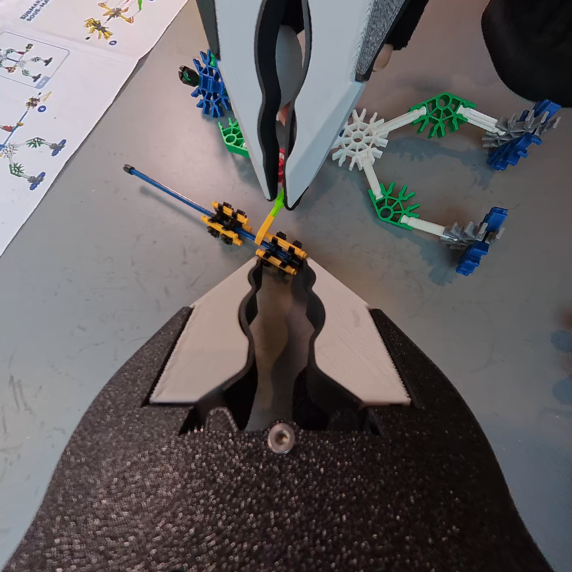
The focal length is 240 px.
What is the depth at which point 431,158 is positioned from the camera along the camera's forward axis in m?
0.17

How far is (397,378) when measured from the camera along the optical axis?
0.227 ft

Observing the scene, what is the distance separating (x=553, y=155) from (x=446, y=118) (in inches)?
3.25

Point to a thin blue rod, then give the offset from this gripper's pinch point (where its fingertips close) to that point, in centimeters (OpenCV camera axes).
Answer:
(172,192), offset (-7.7, -4.9, 1.1)

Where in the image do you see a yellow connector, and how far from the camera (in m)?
[264, 229], 0.137 m

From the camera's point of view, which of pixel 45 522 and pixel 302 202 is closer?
pixel 45 522

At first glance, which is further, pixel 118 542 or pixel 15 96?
pixel 15 96

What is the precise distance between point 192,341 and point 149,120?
0.20 meters

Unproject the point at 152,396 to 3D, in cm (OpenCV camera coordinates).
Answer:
(-3.6, 3.0, 6.4)

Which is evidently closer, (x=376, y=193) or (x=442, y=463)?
(x=442, y=463)

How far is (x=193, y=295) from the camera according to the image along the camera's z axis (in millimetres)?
154

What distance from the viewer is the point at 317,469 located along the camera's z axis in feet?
0.15

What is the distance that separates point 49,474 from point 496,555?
197 mm

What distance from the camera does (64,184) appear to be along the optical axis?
0.18m

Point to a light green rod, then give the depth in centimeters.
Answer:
[277,205], 14.1 centimeters

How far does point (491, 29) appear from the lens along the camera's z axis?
0.19m

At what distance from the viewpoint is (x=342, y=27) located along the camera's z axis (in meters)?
0.08

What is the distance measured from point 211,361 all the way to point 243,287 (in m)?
0.04

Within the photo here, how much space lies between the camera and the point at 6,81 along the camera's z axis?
0.20m

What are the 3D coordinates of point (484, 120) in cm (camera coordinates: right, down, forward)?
(12.6, -10.5, 15.2)
